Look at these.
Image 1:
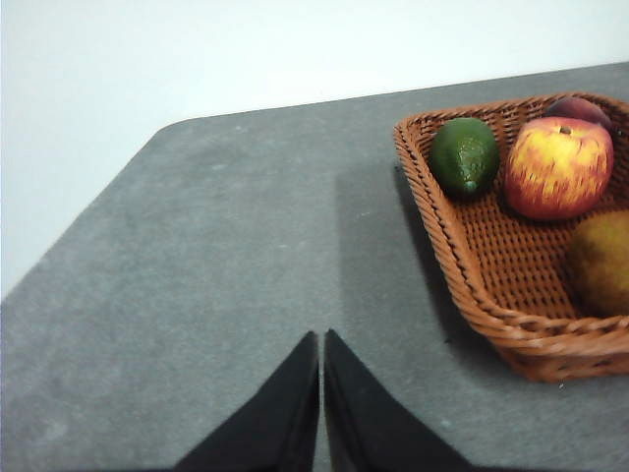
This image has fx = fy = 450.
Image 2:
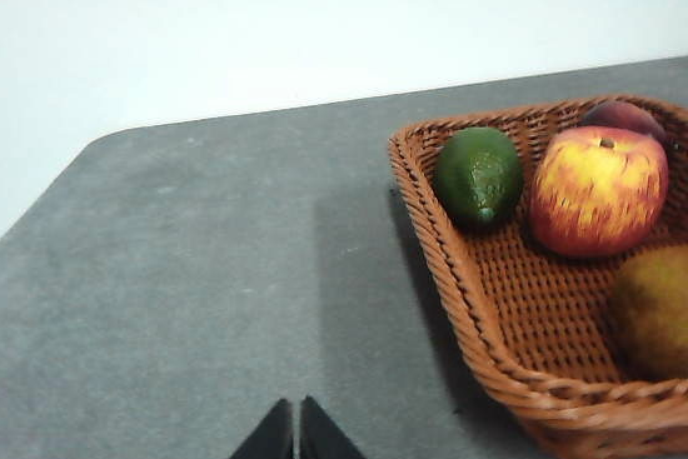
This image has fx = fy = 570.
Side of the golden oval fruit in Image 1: right.
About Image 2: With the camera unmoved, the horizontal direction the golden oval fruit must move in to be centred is left.
